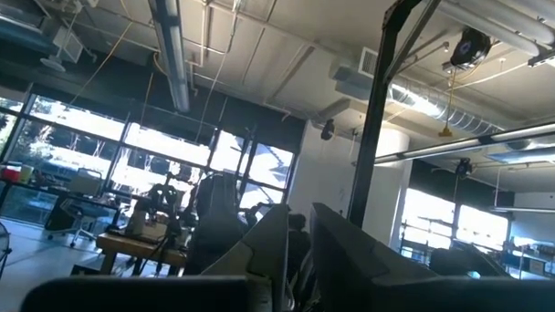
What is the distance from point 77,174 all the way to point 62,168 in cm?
22.0

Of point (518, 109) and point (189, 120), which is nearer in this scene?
point (518, 109)

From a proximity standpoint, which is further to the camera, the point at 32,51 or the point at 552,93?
the point at 32,51

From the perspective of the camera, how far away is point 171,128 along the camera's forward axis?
460.7cm

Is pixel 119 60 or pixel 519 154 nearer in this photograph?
pixel 519 154

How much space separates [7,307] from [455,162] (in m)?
6.05

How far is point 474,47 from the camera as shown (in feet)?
7.91

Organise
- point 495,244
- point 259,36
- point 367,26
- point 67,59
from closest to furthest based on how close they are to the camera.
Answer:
1. point 367,26
2. point 259,36
3. point 67,59
4. point 495,244

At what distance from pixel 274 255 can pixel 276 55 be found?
3.76 metres

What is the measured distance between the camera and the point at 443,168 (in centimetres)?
539.4

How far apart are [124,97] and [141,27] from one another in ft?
3.94

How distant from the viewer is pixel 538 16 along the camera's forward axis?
70.93 inches

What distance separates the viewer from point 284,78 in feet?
13.13

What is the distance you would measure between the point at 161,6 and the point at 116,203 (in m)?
3.08

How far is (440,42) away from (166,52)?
2.55 meters

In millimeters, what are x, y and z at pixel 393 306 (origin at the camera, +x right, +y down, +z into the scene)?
(19, 25, 47)

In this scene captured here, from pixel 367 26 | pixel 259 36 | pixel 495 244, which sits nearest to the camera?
pixel 367 26

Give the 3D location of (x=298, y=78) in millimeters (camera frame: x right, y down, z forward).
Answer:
(285, -1040, 3958)

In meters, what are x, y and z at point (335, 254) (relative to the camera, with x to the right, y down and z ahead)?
(0.015, 0.025, 0.074)

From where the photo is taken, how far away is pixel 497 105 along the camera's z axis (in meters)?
3.38

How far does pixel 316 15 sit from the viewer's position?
2.85 m

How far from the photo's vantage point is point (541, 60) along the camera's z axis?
189.0 cm

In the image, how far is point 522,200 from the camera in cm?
515.5
